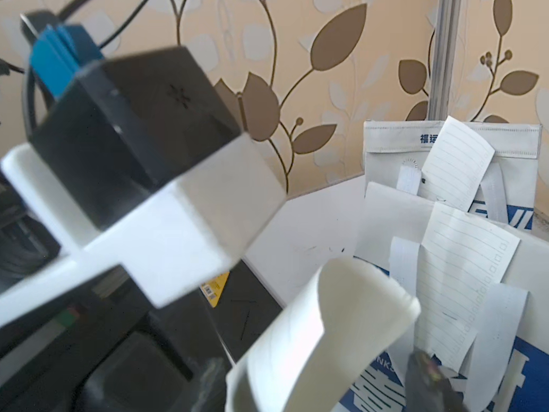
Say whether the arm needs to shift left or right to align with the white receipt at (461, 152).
Right

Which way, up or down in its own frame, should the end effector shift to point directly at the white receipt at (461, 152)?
Down

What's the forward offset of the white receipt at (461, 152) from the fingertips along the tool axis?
Approx. 30.7 centimetres

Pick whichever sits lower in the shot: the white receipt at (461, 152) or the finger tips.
The finger tips

